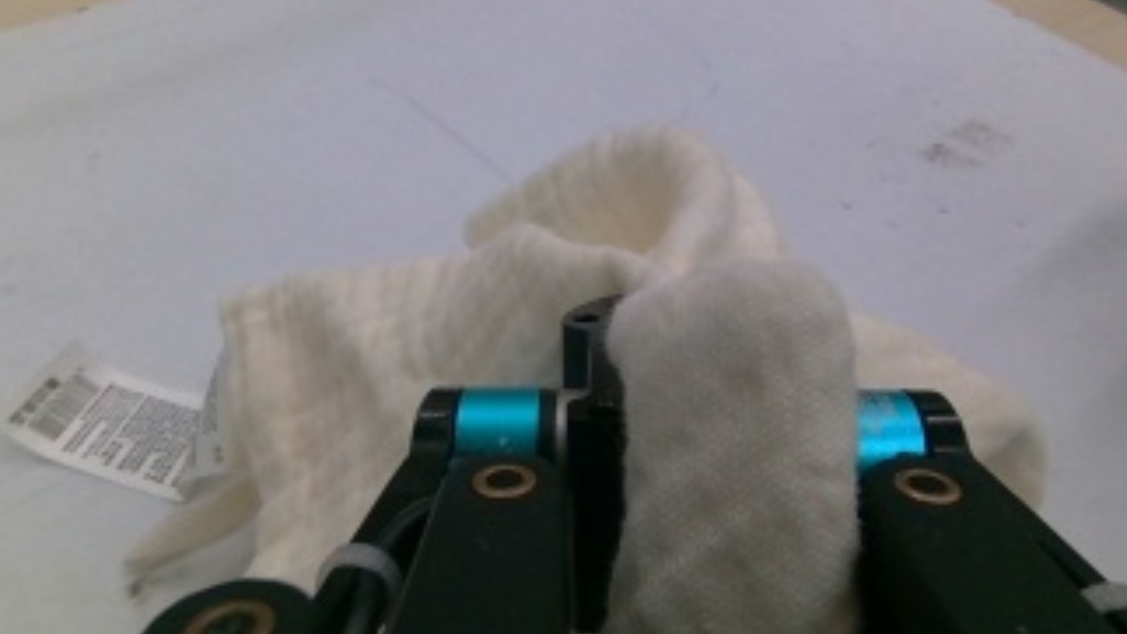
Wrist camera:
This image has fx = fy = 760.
will need to grip the small white tag @ (96, 422), how wide is it
Measure in cm. Tell me briefly.
Answer: Around 2.9 centimetres, I'd say.
I need to know which is nearer the camera, the small white tag @ (96, 422) or the cloth @ (638, 222). Tell me briefly.
Answer: Going with the cloth.
